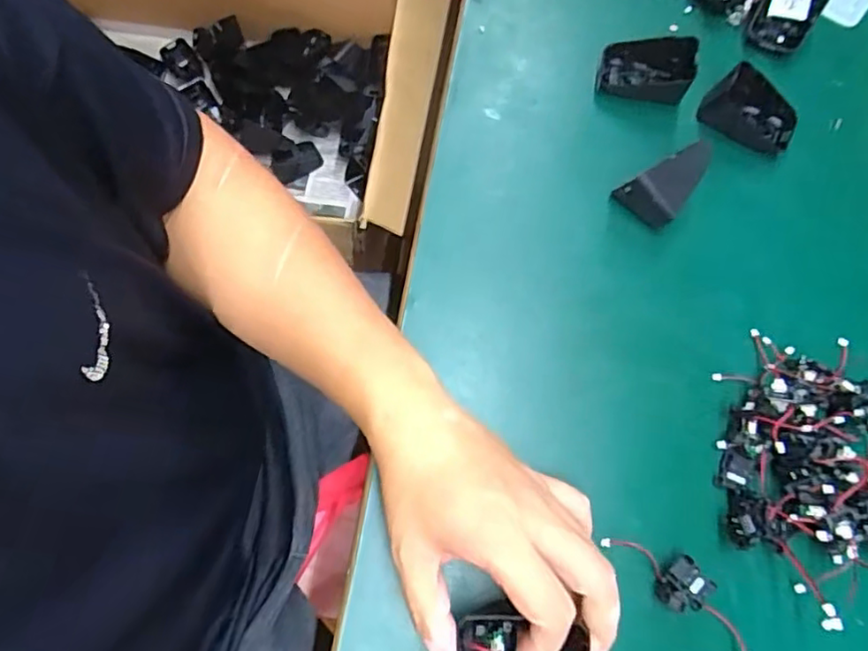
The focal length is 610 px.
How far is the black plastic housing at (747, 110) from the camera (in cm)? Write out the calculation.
Edges: (709, 89), (792, 138)
Actual size ≈ 7.4 cm
Size in pixels = √((792 - 709)² + (138 - 89)²) = 96 px
Depth = focal length × actual size / size in pixels = 610 × 7.4 / 96 = 47.0 cm
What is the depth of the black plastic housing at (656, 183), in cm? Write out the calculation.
Edges: (614, 203), (709, 144)
Actual size ≈ 8.1 cm
Size in pixels = √((709 - 614)² + (203 - 144)²) = 112 px
Depth = focal length × actual size / size in pixels = 610 × 8.1 / 112 = 44.1 cm
